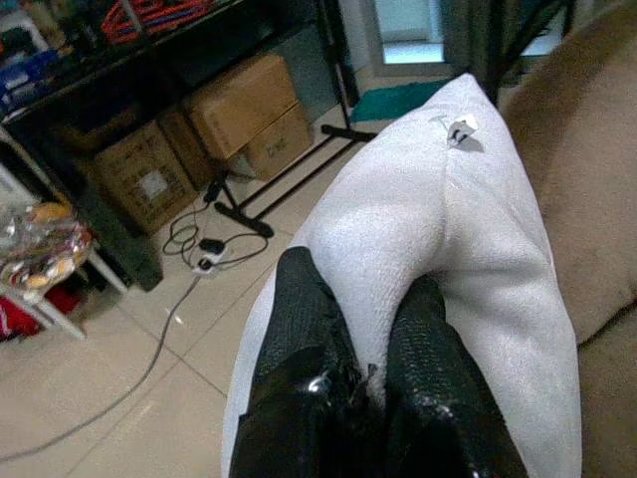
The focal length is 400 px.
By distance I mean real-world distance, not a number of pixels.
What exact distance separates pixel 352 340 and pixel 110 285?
5.250ft

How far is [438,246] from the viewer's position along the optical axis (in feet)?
0.257

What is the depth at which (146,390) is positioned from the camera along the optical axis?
1.085m

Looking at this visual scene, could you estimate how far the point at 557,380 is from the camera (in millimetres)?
105

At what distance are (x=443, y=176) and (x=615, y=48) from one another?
462mm

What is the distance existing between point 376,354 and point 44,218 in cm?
138.4

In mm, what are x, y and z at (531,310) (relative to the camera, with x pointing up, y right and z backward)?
(-19, 55, -104)

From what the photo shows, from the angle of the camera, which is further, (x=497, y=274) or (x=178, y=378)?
(x=178, y=378)

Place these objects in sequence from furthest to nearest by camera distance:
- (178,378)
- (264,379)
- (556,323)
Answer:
(178,378), (556,323), (264,379)

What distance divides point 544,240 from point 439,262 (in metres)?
0.103

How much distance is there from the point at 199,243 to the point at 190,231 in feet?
0.716

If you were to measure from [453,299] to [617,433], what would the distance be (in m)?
0.443

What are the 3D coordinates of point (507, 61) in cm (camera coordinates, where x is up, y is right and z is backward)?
(37.0, 39.9, -86.1)

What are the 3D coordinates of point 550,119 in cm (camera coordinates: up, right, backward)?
(11.9, 23.8, -41.7)

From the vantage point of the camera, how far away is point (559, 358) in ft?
0.350

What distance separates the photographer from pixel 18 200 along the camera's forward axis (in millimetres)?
1355

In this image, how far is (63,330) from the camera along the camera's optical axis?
1.363 meters

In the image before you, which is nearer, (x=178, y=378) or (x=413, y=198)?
(x=413, y=198)

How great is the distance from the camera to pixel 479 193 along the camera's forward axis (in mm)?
115

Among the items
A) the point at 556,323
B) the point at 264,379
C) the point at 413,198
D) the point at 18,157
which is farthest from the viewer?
the point at 18,157

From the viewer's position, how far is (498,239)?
104 mm

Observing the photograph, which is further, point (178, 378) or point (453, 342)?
point (178, 378)

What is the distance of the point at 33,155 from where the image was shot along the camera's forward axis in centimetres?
105.8
